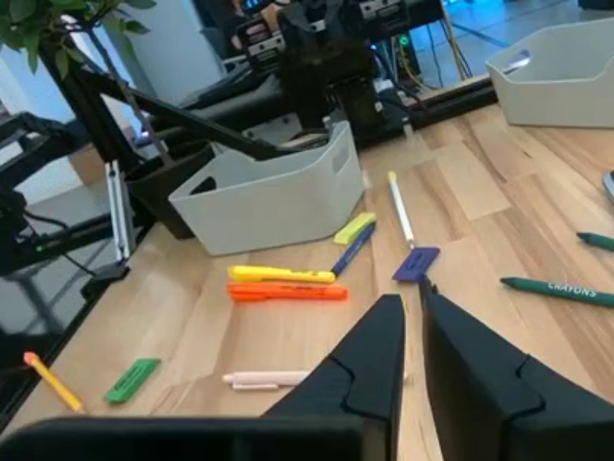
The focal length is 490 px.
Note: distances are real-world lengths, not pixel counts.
As the crow flies, the point at (5, 209) to the point at (591, 376) is 84.9 cm.
The distance separating the point at (202, 259) and the point at (167, 300) is roughly 7.6 cm.
Measured from the camera, the point at (5, 209) is 82.2 cm away.
In this image, the depth of the point at (167, 300) is roughly 54.3 cm.
The segment joining the point at (540, 146) and the point at (248, 311) has a length of 35.1 cm.
From the viewpoint of this photo, the point at (591, 376) is 24.9 cm away.
